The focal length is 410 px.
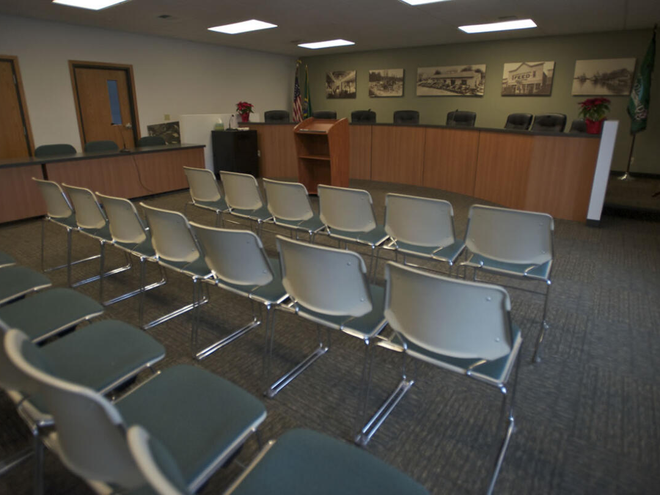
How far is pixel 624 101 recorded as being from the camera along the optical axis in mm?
7748

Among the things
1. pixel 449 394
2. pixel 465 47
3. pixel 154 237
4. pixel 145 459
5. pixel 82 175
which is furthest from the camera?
pixel 465 47

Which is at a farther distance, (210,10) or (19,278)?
(210,10)

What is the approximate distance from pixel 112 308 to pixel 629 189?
7.62m

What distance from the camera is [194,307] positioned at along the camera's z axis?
2.74m

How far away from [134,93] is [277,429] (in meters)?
8.19

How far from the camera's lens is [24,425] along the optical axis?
76.5 inches

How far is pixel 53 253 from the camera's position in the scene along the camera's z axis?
4.22 metres

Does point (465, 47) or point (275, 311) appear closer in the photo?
point (275, 311)

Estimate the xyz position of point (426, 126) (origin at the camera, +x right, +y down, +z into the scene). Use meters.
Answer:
(1.64, -2.05, 6.90)

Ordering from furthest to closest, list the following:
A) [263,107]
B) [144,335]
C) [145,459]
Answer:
[263,107] > [144,335] > [145,459]

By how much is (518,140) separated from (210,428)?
5503 mm

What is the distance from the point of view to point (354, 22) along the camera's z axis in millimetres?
6959

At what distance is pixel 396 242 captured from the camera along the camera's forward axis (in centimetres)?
302

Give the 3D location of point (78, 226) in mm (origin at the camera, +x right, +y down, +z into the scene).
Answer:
(-2039, -171, 3338)

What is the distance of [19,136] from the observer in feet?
22.3

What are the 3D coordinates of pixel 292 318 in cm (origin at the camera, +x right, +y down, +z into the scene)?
(-27, 51, 296)

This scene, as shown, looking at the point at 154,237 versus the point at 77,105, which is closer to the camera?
the point at 154,237

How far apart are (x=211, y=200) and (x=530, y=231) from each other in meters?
3.00

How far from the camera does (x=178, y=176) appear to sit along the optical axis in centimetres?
691

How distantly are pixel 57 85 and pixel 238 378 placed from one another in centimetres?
721

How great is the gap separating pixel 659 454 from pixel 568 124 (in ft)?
27.5

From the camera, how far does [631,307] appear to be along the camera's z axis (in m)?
3.03
